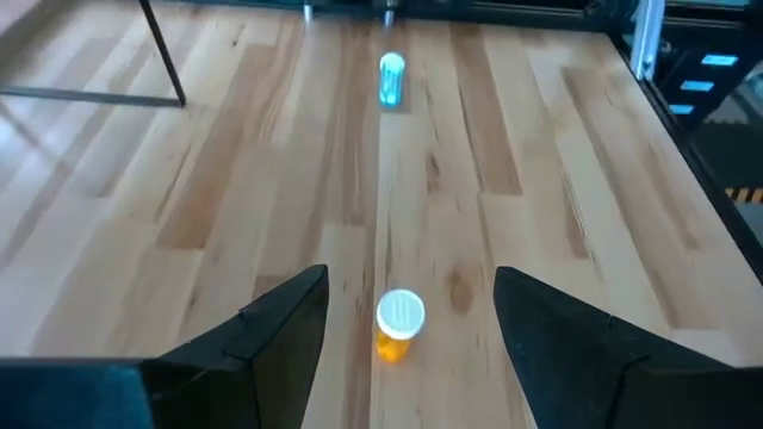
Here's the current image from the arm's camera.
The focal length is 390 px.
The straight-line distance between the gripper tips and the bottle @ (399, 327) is 0.110 metres.
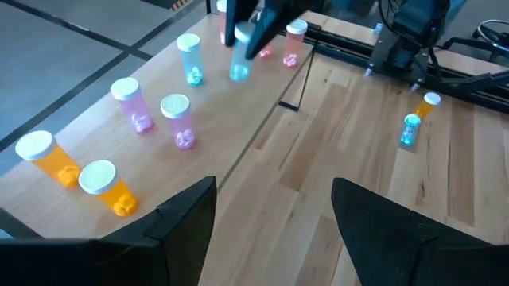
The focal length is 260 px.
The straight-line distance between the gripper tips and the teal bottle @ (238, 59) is 0.218 metres.
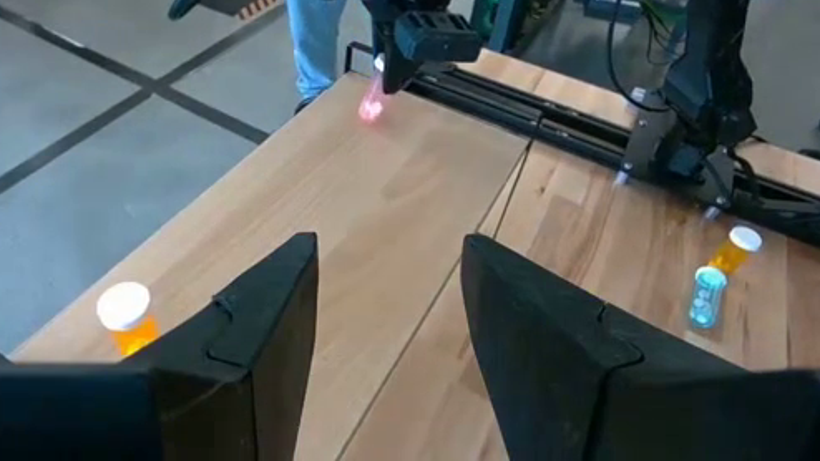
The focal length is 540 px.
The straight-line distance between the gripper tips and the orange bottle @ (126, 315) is 0.217 metres.
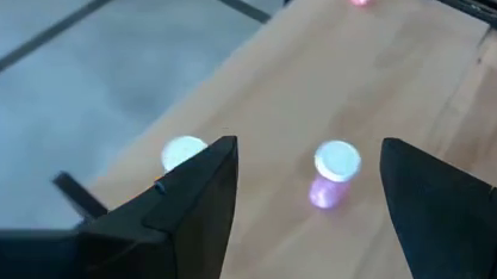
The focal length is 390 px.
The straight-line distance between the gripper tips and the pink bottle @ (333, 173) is 0.140 metres.
